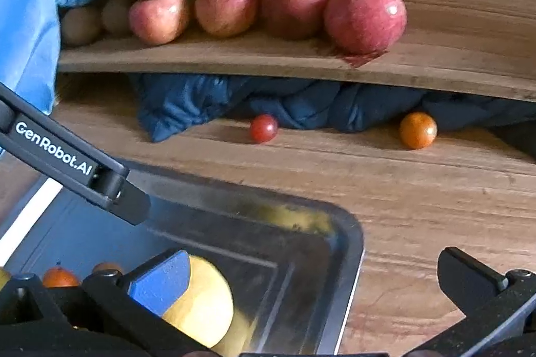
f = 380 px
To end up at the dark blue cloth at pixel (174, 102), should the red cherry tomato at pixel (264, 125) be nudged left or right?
Left.
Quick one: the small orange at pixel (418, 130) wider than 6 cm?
No.
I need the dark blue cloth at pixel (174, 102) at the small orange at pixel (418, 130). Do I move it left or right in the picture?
Right.
